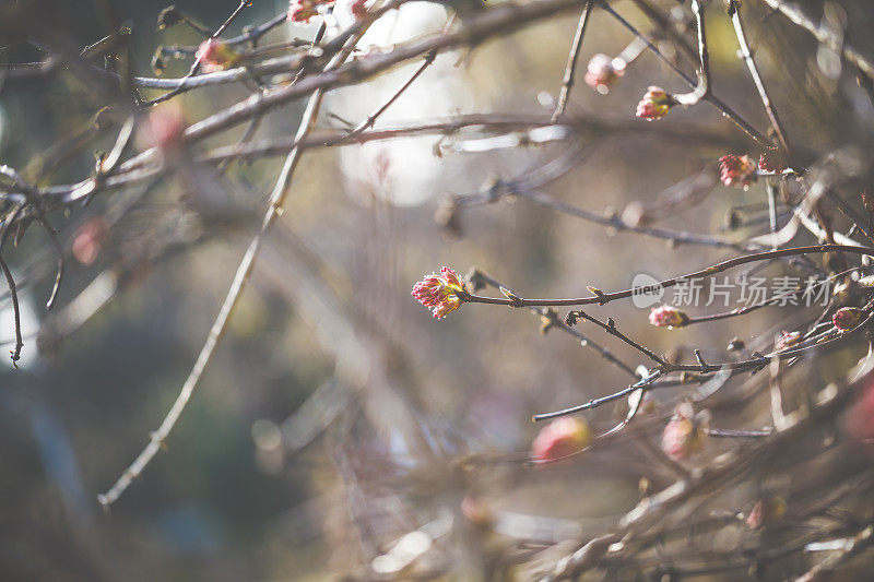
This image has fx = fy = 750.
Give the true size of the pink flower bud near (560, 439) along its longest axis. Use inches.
about 0.9 inches
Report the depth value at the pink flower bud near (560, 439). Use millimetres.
about 272 millimetres
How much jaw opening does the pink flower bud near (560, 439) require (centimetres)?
about 1.4 centimetres
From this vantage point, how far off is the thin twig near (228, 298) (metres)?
about 0.252 metres
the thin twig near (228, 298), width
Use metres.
about 0.004 metres
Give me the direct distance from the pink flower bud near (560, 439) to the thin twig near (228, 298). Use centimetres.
about 12.8 centimetres
